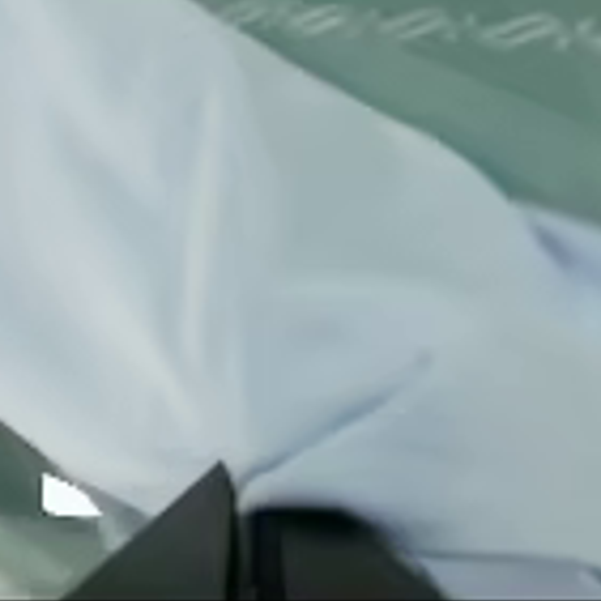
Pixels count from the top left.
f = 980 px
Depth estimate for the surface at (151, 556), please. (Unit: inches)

It's roughly 5.6 inches from the lens.

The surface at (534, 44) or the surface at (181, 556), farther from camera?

The surface at (534, 44), I'd say.

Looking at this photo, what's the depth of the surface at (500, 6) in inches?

I'd say 12.0 inches.

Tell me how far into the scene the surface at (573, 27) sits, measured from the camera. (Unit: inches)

About 11.5 inches from the camera.

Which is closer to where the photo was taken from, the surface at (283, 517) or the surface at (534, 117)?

Closer: the surface at (283, 517)

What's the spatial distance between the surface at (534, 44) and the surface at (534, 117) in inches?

About 0.9 inches.

